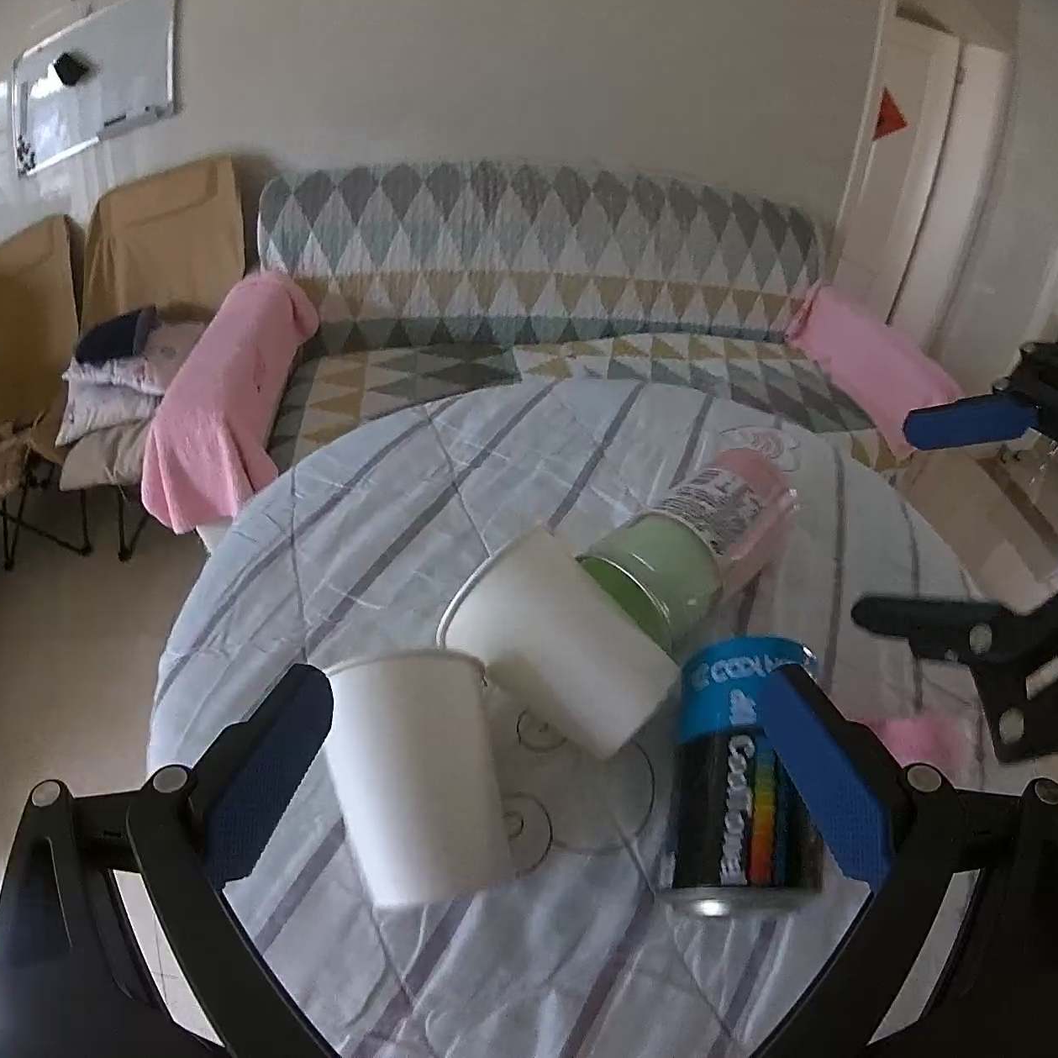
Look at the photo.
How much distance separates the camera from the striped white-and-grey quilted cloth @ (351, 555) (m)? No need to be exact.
About 0.28 m.
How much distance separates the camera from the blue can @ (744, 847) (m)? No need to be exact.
About 0.14 m.
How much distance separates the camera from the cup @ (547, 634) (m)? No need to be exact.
About 0.19 m.
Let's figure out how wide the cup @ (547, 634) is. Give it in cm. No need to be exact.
About 6 cm.
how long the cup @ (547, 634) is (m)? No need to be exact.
About 0.09 m.
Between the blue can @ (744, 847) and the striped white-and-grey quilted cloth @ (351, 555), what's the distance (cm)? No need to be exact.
About 24 cm.
